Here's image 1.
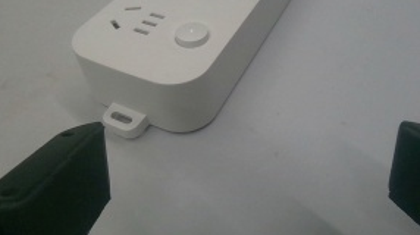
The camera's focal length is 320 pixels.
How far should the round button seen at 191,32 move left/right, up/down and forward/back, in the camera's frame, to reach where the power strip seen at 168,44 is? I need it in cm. left 1.0; down 0.5; back 0.1
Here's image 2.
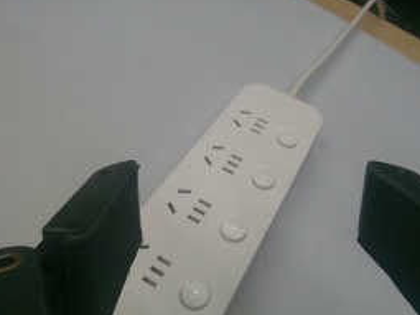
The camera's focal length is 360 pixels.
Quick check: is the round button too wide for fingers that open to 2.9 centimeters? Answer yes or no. no
